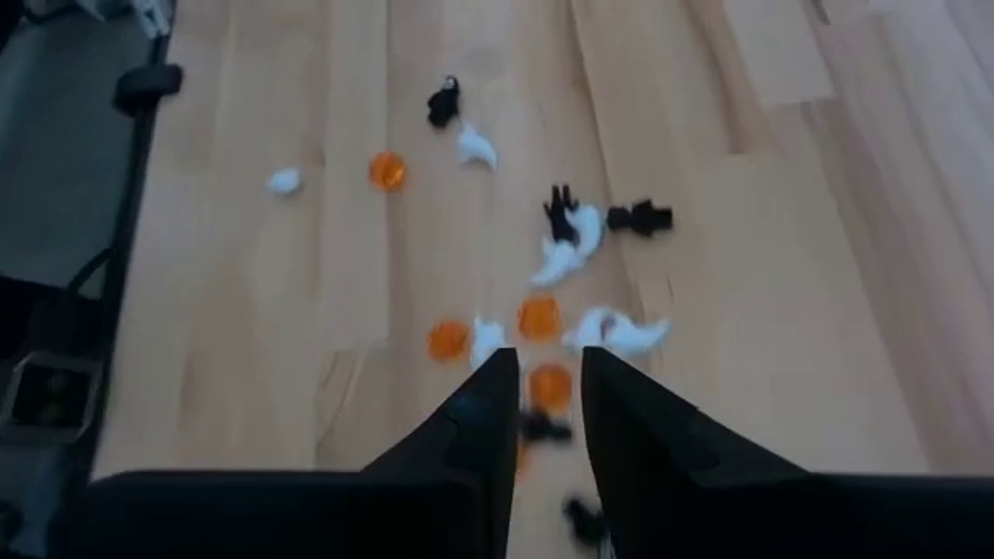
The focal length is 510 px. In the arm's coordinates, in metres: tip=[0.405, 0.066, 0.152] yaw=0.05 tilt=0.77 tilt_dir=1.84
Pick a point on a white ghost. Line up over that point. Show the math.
White ghost: at (477, 149)
Where the gripper would land: (588, 437)
Offset right in the image ≈ -0.055 m
Offset up in the image ≈ 0.172 m
Image right, in the arm's axes = (cos(yaw), sin(yaw)) = (cos(0.05), sin(0.05)) = (0.999, 0.050)
Image up, in the arm's axes = (-sin(yaw), cos(yaw)) = (-0.050, 0.999)
Move = offset right × image right + offset up × image up = -0.055 × (0.999, 0.050) + 0.172 × (-0.050, 0.999) = (-0.064, 0.169) m
Goal = tip + move = (0.405, 0.066) + (-0.064, 0.169) = (0.341, 0.235) m
Length of the move = √((-0.064)² + 0.169²) = 0.181 m
Lined up already (within 0.02 m)? 0.181 ≥ 0.02, so no
